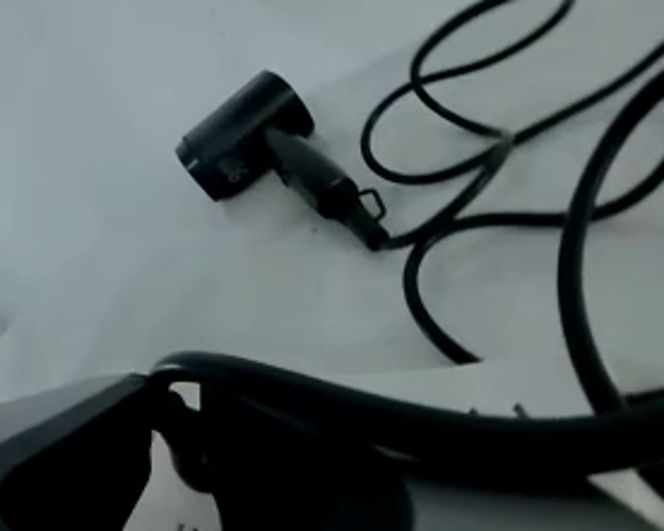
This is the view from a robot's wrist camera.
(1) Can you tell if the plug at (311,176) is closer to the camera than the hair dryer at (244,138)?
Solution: yes
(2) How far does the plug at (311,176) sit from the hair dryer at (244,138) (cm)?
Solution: approximately 9.6 cm
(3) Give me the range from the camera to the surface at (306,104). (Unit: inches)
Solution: approximately 14.4 in
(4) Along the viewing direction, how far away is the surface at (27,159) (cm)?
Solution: approximately 51.2 cm
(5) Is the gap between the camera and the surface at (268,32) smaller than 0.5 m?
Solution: yes
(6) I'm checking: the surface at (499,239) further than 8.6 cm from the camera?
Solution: yes
